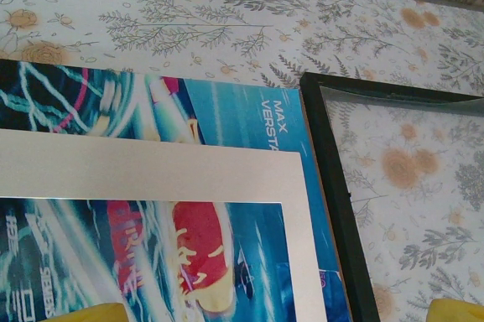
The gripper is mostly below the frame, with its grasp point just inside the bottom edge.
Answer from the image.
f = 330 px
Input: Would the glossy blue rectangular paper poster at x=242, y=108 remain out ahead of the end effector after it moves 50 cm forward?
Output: No.
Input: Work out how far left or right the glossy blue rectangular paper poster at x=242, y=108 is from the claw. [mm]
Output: Left by 29 mm.
